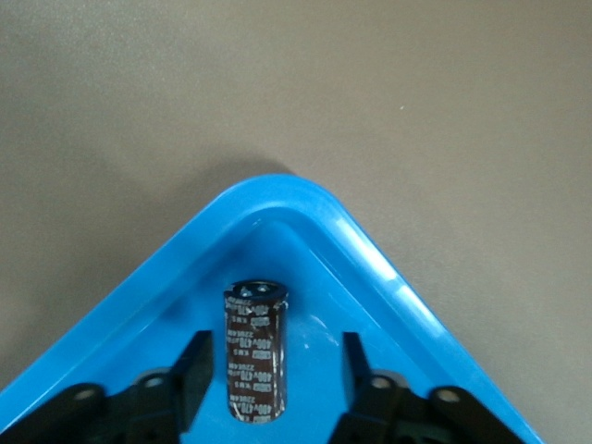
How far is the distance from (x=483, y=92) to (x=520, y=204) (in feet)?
0.210

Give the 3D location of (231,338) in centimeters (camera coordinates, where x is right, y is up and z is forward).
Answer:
(-2.9, -4.8, 15.3)

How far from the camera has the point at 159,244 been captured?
17.2 centimetres

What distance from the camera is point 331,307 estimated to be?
0.189m

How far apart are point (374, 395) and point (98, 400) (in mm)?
82

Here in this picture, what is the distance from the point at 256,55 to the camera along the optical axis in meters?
0.164

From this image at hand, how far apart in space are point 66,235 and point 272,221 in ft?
0.317

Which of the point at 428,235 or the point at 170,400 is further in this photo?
the point at 428,235

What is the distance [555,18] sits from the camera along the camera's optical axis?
0.179 m

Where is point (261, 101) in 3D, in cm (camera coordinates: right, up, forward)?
(-1.8, 5.8, 16.8)

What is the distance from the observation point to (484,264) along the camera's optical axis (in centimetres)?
19.8

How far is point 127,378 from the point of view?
179 millimetres

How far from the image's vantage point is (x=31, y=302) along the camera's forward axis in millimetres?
170

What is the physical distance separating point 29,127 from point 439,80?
0.632 ft

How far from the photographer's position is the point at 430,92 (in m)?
0.177

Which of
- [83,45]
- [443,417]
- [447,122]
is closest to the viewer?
[443,417]

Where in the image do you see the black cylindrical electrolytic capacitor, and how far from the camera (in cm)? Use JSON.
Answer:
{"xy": [254, 351], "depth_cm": 15.4}

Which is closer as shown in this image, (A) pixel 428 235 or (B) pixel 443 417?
(B) pixel 443 417
